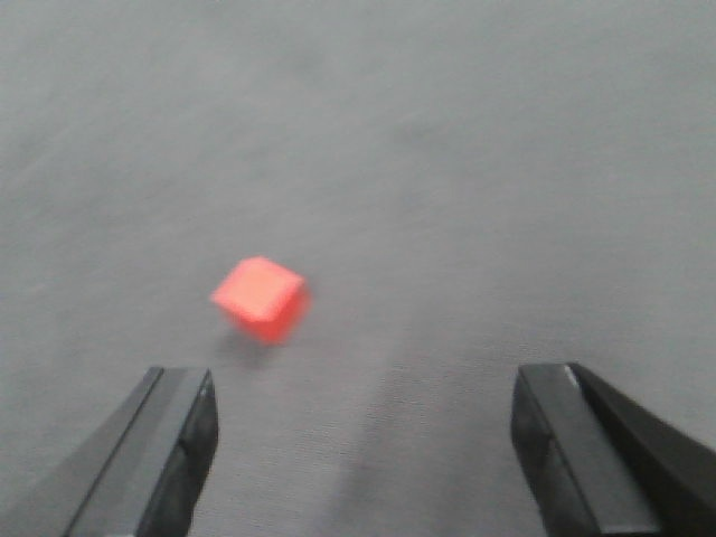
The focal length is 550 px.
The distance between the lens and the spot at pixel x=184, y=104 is 494 millimetres.
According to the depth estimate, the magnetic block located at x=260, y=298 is 334 millimetres from the camera.
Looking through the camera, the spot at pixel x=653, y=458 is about 82 millimetres away.
